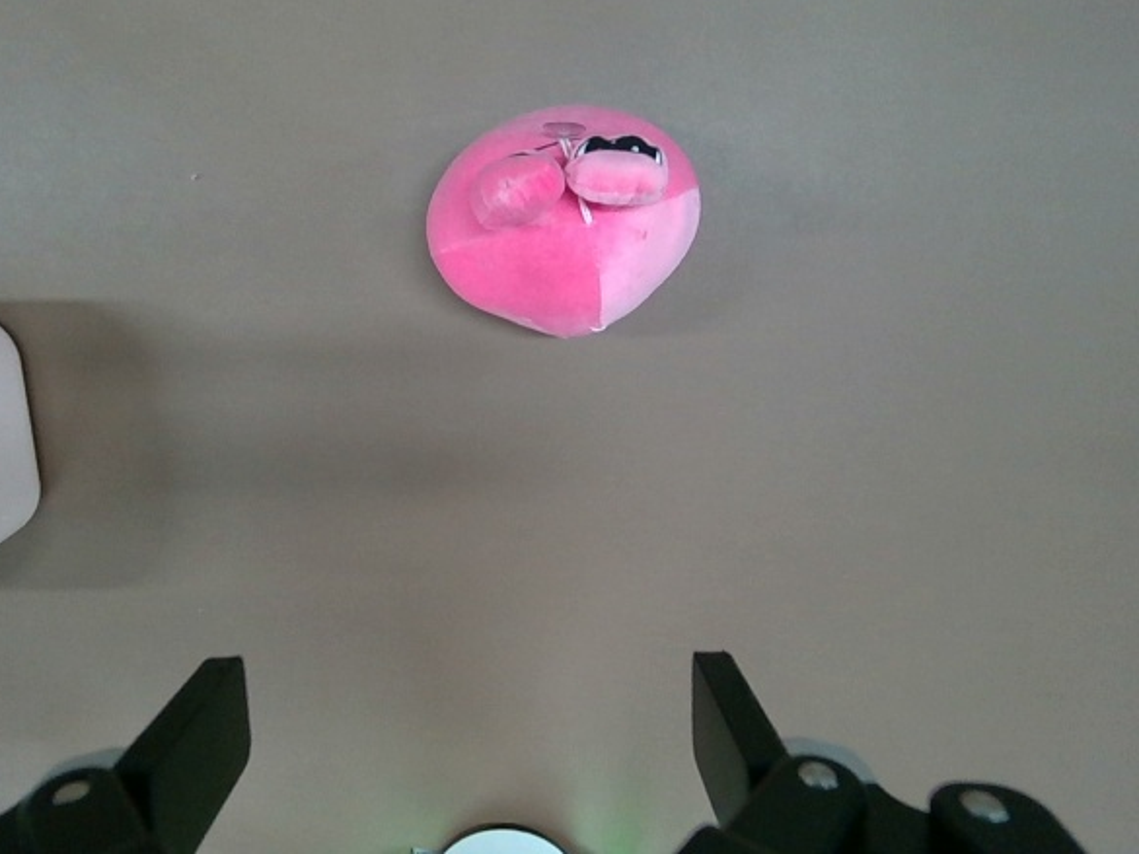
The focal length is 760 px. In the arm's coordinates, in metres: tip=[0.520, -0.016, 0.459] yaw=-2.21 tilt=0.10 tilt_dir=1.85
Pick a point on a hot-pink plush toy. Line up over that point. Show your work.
Hot-pink plush toy: pixel (565, 213)
Spot straight below the gripper: (535, 355)
Gap right in the picture ≈ 0.022 m
Gap up in the picture ≈ 0.106 m
Picture right, in the arm's axes = (cos(yaw), sin(yaw)) = (cos(-2.21), sin(-2.21)) = (-0.597, -0.803)
Picture up, in the arm's axes = (-sin(yaw), cos(yaw)) = (0.803, -0.597)
Move = gap right · picture right + gap up · picture up = 0.022 · (-0.597, -0.803) + 0.106 · (0.803, -0.597) = (0.072, -0.081) m
Goal = tip + move = (0.520, -0.016) + (0.072, -0.081) = (0.592, -0.097) m
Distance to move = √(0.072² + (-0.081)²) = 0.108 m
Lined up before moving (within 0.02 m)? 0.108 ≥ 0.02, so no
